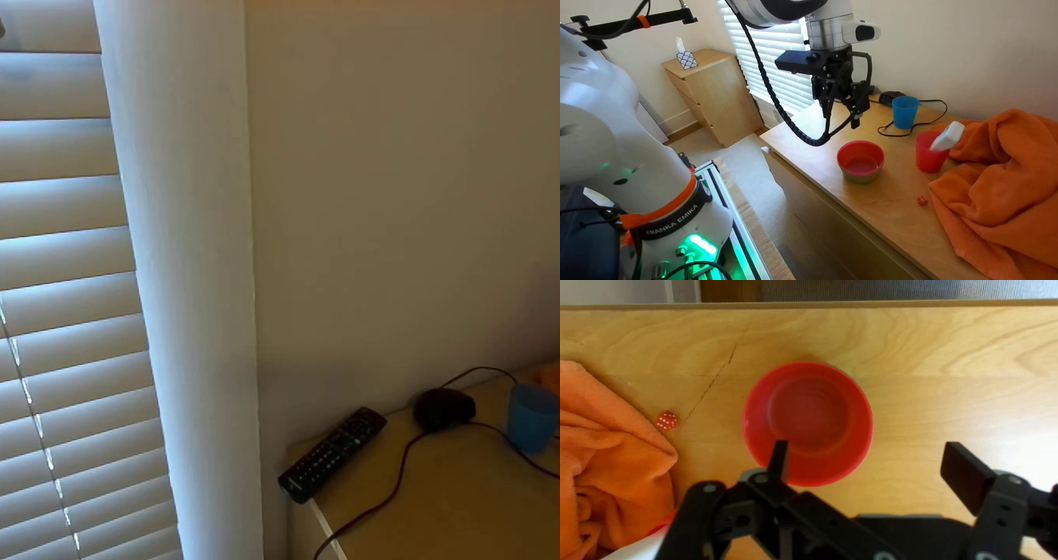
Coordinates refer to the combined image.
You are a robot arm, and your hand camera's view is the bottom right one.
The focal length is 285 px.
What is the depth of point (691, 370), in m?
0.308
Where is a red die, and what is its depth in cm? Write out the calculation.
Pixel: (667, 420)
Edges: (660, 430), (672, 412)
Span in pixels = √((672 − 660)² + (430 − 412)²) = 22 px
Physical span ≈ 2.3 cm
Distance from the camera = focal length × physical span ÷ span in pixels = 285 × 2.3 ÷ 22 = 29.8 cm
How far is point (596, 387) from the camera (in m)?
0.310
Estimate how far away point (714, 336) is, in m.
0.296
